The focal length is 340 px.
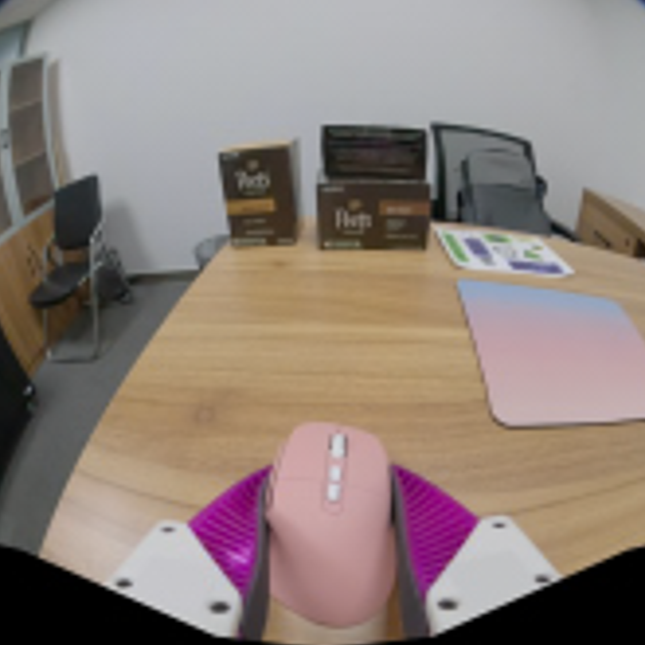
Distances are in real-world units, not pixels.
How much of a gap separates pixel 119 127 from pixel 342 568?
83.75 inches

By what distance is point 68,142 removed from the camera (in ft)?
4.72

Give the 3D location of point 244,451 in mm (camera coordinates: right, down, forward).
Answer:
(-54, 88, 220)

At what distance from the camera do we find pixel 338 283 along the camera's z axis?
391 millimetres

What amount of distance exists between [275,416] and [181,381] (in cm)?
9.6

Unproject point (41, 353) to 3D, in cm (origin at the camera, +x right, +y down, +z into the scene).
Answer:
(-161.0, 15.3, 143.7)

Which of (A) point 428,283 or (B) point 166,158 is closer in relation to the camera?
(A) point 428,283

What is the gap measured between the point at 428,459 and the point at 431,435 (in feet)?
0.07

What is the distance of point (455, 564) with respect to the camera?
70 millimetres

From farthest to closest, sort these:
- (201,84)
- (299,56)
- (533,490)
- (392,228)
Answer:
(201,84)
(299,56)
(392,228)
(533,490)

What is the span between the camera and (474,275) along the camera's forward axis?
1.311 ft

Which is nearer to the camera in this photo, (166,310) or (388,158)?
(388,158)

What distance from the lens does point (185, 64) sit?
4.028ft

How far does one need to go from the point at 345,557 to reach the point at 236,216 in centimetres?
44.2

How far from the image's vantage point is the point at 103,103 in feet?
4.32

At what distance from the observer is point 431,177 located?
4.877 ft

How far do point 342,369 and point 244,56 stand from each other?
1659 mm

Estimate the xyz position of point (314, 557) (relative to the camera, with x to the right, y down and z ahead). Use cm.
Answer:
(-0.3, 8.7, 10.5)

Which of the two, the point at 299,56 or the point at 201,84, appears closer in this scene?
the point at 299,56

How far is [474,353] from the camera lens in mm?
287

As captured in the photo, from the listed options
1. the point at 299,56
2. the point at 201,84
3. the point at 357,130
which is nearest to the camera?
the point at 357,130

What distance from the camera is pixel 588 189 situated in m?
1.03

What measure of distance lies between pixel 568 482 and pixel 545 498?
0.03 meters
